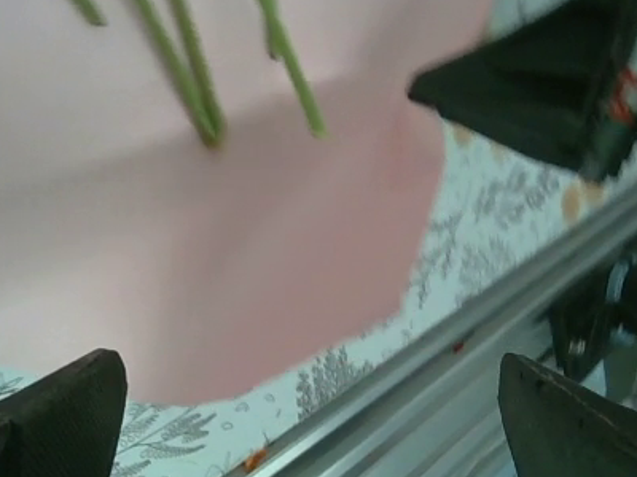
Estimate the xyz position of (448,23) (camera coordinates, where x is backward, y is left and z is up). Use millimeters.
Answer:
(-366, -74, 122)

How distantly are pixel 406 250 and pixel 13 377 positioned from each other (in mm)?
209

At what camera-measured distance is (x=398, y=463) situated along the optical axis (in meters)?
0.345

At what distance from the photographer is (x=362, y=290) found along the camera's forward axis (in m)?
0.322

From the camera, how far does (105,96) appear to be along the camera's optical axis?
22.9 centimetres

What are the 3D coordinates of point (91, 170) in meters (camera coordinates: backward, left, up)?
(-0.225, 0.082, 0.024)

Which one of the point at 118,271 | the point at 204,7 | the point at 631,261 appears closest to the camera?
the point at 118,271

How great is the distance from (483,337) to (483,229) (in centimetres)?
6.9

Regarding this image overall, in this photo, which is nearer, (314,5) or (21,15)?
(21,15)

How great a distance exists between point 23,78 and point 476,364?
0.995ft

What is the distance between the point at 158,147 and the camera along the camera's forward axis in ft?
0.799

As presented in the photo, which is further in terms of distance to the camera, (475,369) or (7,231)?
(475,369)

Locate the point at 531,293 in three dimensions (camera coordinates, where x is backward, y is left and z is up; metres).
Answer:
(-0.438, -0.149, -0.039)

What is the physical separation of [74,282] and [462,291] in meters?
0.238

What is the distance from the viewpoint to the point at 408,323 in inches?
13.64

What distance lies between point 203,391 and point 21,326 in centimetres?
8.0

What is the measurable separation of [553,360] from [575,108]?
25.6 centimetres

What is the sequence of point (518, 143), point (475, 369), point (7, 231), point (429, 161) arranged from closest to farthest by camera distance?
1. point (7, 231)
2. point (518, 143)
3. point (429, 161)
4. point (475, 369)

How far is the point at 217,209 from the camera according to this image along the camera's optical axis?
262mm

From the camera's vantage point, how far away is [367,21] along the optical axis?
321 mm

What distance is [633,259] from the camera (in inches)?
20.30

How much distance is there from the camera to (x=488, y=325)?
401 millimetres
